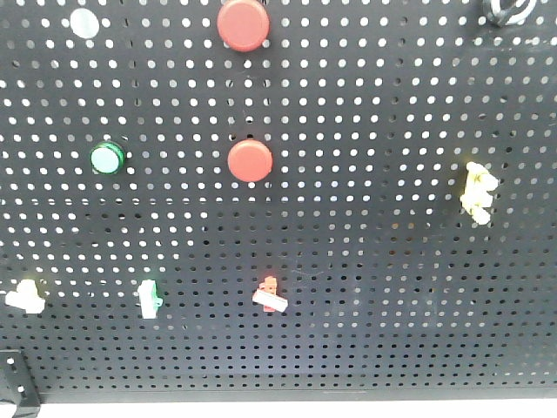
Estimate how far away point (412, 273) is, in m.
0.454
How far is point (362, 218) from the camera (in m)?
0.424
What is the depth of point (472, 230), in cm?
43.7
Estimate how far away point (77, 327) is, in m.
0.483
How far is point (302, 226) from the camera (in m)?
0.428
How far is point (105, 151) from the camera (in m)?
0.379
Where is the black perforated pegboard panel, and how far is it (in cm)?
(200, 199), 41.0 cm
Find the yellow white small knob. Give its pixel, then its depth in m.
(27, 297), 0.449 m
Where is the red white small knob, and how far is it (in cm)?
(266, 295), 44.8 cm
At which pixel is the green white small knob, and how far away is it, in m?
(150, 301), 0.444 m
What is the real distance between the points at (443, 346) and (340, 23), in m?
0.372
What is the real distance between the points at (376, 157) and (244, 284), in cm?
19.0
